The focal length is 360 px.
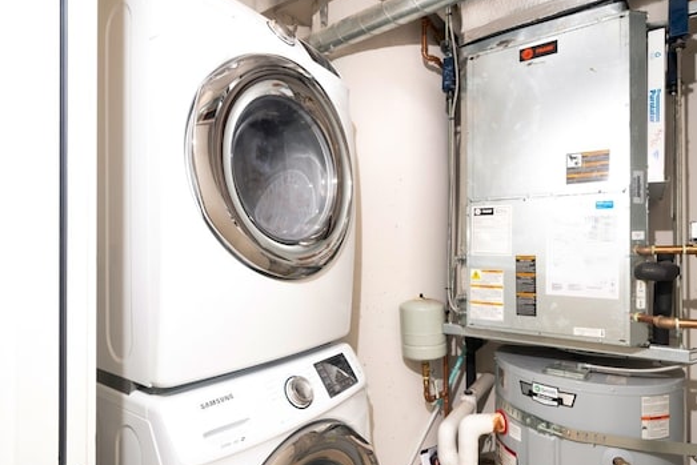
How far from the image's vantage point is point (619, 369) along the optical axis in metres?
1.09

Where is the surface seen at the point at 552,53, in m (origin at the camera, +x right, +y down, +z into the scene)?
(0.65, -0.57, 1.13)

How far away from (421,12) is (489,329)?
1135 millimetres

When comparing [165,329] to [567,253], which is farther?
[567,253]

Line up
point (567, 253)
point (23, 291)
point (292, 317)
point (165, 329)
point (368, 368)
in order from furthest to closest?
point (368, 368), point (567, 253), point (292, 317), point (165, 329), point (23, 291)

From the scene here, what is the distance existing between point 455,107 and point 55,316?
148 centimetres

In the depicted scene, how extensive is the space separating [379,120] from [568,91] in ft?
2.16

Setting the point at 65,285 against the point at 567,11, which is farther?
the point at 567,11

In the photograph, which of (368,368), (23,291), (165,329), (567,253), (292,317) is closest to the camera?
(23,291)

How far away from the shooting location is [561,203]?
1.10 metres

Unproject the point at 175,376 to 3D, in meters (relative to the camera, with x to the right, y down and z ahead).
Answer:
(-0.34, 0.29, 0.73)

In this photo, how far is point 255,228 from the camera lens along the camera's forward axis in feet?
2.67

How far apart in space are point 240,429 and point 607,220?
111cm

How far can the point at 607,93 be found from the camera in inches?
40.9

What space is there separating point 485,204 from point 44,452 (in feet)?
4.06

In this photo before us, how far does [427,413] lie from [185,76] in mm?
1396

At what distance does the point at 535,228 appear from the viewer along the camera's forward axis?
1.14 metres

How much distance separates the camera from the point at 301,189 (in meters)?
1.07

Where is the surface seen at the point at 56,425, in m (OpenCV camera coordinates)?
(-0.43, 0.28, 0.55)

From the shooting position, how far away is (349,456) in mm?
957

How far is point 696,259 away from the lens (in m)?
1.32

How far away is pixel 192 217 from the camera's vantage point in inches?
29.1

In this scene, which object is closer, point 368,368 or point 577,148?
point 577,148
